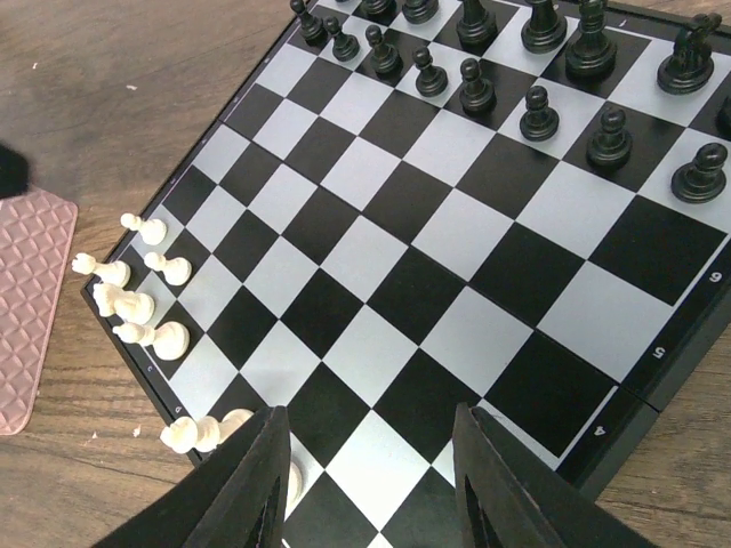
distance camera the white pawn @ <168, 339>
Measure in m. Roughly 0.223 m
How much further along its pointing direction must the tool tip go to reach the level of the pink tray @ <37, 219>? Measure in m. Roughly 0.222 m
I need the approach-axis distance from the fingertips to the small cream-white pawn @ <153, 231>. Measure in m. Roughly 0.173 m
Is the target, the pink tray @ <37, 219>, left or right of where the fingers are? Left
gap between jaw tips and the board @ <402, 259>? Measure in m. Roughly 0.110 m
Is the small cream-white pawn @ <153, 231> to the gripper's left or to its right? Left
